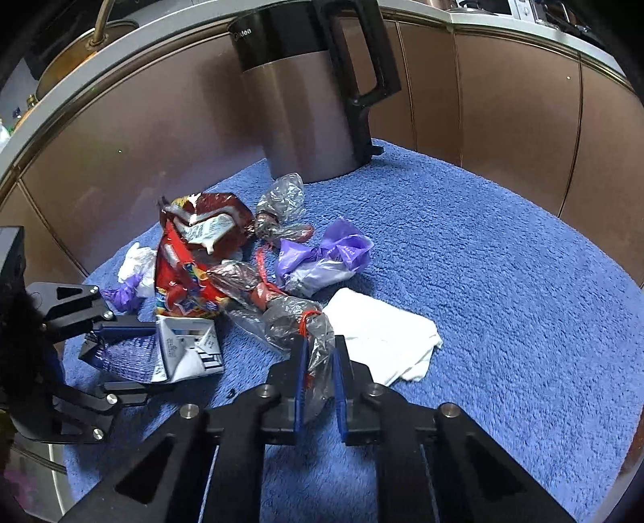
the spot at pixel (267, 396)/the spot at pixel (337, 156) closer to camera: The spot at pixel (267, 396).
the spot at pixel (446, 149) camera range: 0.696m.
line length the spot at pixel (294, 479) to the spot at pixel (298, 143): 0.312m.
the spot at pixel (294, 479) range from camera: 0.095m.
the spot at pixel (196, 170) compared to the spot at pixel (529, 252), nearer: The spot at pixel (529, 252).
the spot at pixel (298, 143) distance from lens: 0.262m.
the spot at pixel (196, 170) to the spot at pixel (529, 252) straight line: 0.465m.
